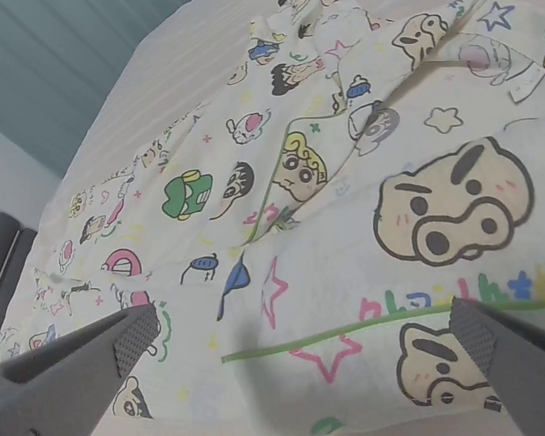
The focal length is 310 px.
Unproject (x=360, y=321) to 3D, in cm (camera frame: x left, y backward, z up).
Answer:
(-3.0, -10.8, -3.7)

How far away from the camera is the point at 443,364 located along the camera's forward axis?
96 mm

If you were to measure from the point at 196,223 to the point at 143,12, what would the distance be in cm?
155.4

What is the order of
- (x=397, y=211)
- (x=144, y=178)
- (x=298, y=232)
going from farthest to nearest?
(x=144, y=178) → (x=298, y=232) → (x=397, y=211)

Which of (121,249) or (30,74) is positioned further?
(30,74)

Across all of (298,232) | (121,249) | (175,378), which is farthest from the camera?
(121,249)

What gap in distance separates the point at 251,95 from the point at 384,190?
0.226 meters

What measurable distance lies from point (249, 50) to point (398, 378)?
13.87 inches

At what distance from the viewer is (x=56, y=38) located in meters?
1.312

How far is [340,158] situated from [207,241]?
0.108 meters

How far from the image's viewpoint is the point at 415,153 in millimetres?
163

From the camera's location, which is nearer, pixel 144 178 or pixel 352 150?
pixel 352 150

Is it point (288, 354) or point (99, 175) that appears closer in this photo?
point (288, 354)

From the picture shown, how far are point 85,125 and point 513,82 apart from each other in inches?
86.68

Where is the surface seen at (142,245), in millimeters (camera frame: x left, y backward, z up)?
(110, -260, -26)

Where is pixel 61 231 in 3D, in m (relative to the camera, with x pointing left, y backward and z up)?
(0.344, -0.463, -0.035)

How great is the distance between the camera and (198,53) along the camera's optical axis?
533mm

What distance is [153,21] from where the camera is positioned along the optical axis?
1.323 meters

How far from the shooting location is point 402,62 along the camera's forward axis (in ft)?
0.583

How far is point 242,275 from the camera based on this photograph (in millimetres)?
147

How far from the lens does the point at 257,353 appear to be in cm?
12.2

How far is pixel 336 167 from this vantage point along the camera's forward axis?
197 millimetres
